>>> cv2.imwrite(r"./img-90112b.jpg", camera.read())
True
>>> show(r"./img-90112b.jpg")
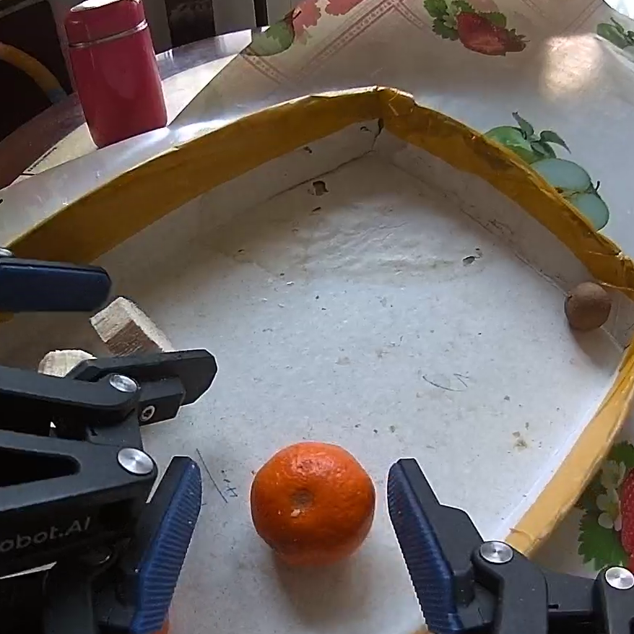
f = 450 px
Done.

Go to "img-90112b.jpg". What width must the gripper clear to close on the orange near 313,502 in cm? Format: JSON {"value_cm": 3.5}
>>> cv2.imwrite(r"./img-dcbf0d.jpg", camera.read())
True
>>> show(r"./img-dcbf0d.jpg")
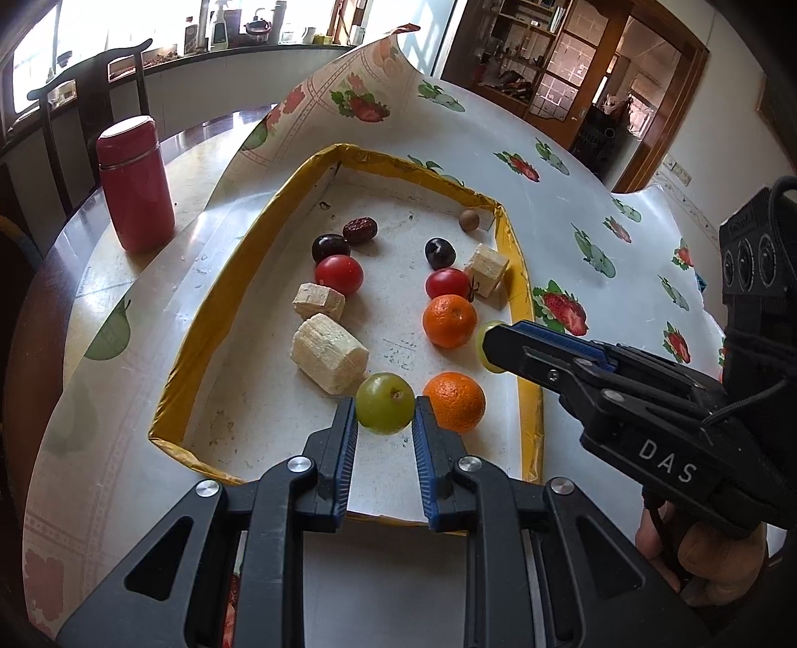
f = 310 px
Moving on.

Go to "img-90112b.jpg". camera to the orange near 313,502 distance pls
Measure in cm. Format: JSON {"value_cm": 11.0}
